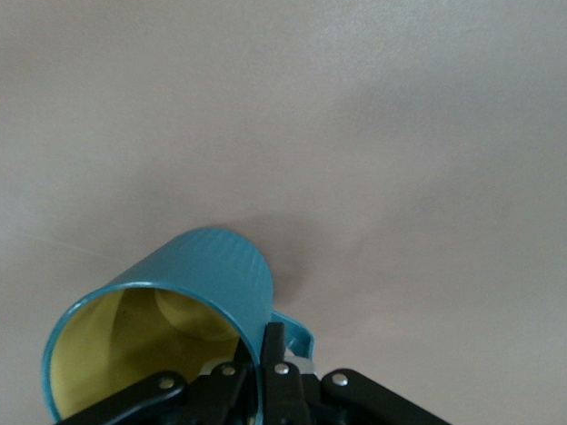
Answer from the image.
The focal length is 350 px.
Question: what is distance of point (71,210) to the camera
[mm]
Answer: 210 millimeters.

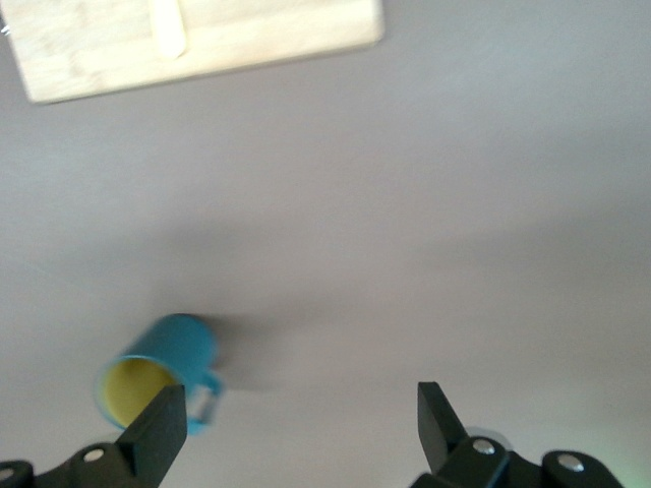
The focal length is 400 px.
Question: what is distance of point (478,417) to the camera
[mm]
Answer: 456 millimeters.

